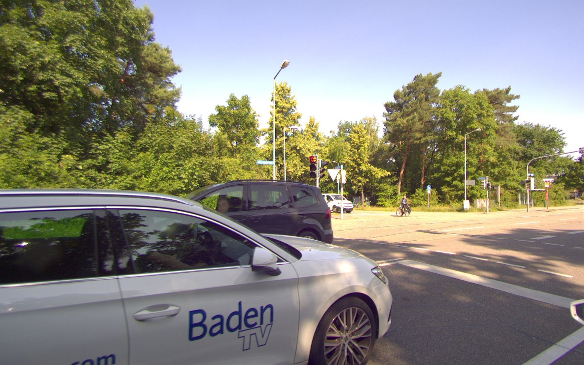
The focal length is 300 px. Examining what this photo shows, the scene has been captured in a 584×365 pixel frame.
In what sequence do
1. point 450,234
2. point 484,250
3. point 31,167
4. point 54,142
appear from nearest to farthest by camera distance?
point 484,250 < point 450,234 < point 31,167 < point 54,142

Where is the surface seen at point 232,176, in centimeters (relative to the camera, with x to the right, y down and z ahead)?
(-417, -54, 2038)

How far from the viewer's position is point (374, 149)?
44.6m

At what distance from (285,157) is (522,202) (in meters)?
32.4

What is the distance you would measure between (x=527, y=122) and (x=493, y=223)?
5277 cm

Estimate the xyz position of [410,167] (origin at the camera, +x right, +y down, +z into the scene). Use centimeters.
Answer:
(1762, -252, 4547)

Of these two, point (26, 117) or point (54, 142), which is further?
point (54, 142)

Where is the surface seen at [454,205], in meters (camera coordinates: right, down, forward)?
(18.24, 2.25, 34.08)

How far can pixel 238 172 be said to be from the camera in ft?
69.4

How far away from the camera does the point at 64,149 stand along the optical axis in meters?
16.1

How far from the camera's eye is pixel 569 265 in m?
5.98

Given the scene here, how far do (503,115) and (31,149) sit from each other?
168 feet

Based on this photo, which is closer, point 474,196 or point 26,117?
point 26,117

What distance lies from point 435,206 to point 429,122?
13.1 meters

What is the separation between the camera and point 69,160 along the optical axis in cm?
1474

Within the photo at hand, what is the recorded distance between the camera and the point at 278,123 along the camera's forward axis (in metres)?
29.8

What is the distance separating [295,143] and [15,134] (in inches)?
844

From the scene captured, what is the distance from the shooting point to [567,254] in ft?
23.5

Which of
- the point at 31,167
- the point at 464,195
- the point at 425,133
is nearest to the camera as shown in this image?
the point at 31,167

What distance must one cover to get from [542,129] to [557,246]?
63249 mm

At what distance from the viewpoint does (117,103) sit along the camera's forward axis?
60.6ft

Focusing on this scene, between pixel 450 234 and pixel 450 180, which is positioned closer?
pixel 450 234

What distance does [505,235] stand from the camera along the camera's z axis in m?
10.2
